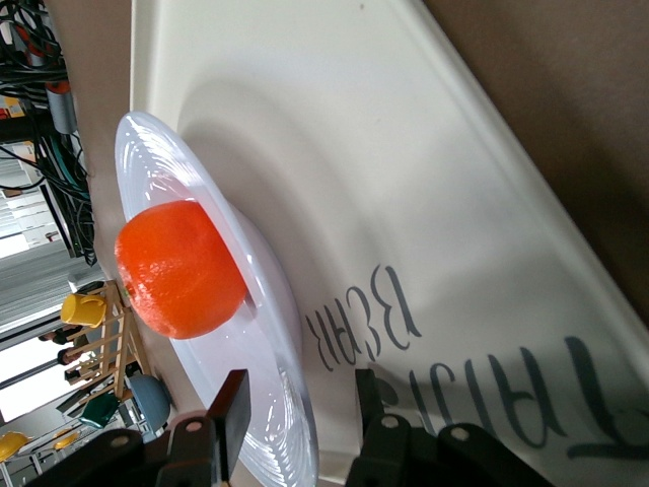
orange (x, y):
(181, 268)
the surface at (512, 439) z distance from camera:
12 cm
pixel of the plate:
(153, 163)
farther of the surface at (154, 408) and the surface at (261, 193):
The surface at (154, 408)
